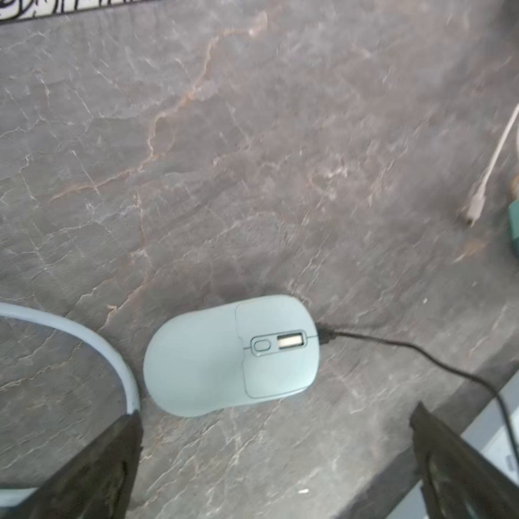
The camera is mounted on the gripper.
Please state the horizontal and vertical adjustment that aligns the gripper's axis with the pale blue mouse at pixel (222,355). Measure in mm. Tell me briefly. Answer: It's 30 millimeters to the left and 30 millimeters down.
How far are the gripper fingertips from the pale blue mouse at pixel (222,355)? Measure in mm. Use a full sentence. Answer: From the end effector fingertips to the pale blue mouse at pixel (222,355) it is 74 millimeters.
